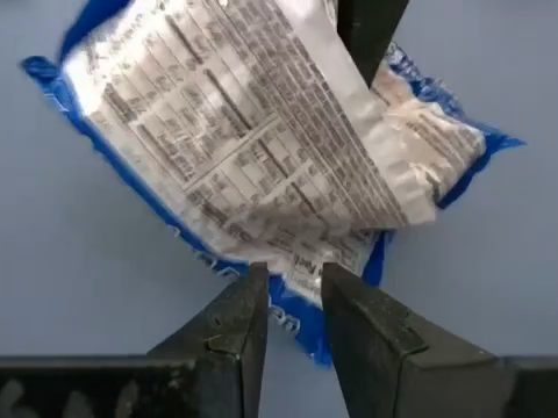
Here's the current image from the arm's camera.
Looking through the camera, point (385, 376) is about 6.2 cm away.
The camera sees point (120, 153) at a depth of 9.2 cm.
Looking through the camera, point (388, 330) is about 6.7 cm away.
Measured from the camera, the farther of point (321, 17) and point (514, 276) is point (514, 276).
In camera coordinates, point (384, 222) has a depth of 10.2 cm.
The photo places point (112, 91) at a depth of 8.8 cm.
